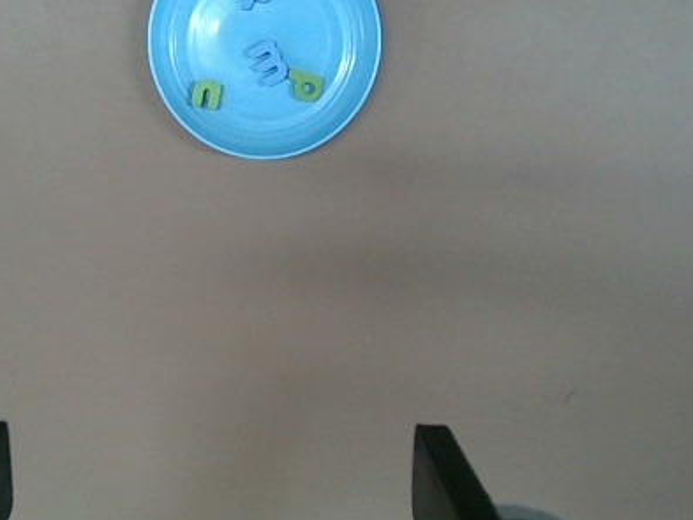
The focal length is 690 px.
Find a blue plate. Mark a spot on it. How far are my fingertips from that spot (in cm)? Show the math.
Where the fingertips would meet: at (211, 463), depth: about 16.4 cm
Blue plate: at (267, 25), depth: about 59.8 cm
Forward = object depth - fingertip depth = 59.8 - 16.4 = 43.4 cm
Right of the fingertips: about 2.2 cm
Down from the fingertips: about -21.9 cm
Total distance = sqrt(forward^2 + right^2 + down^2) = sqrt(43.4^2 + 2.2^2 + (-21.9)^2) = 48.7 cm
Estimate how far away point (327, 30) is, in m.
0.60
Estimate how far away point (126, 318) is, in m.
0.65
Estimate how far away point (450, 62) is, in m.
0.62
